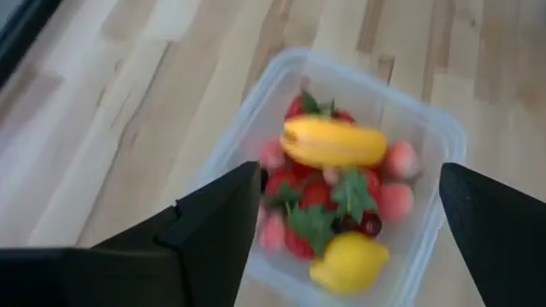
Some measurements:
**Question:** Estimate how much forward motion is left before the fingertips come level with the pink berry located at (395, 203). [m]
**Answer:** approximately 0.150 metres

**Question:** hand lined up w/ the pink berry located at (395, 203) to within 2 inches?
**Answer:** no

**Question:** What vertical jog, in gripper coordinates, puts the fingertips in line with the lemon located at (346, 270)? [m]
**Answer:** down by 0.141 metres

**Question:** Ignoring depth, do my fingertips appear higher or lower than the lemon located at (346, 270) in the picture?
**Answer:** higher

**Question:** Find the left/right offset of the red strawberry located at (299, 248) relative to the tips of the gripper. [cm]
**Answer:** left by 2.7 centimetres

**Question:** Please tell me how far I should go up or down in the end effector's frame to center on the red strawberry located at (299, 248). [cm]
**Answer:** down by 13.5 centimetres

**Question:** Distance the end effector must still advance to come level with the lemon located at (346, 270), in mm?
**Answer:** approximately 108 millimetres

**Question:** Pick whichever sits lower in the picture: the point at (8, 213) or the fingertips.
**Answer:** the point at (8, 213)

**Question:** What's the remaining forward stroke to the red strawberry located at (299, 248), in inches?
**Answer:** approximately 4.9 inches

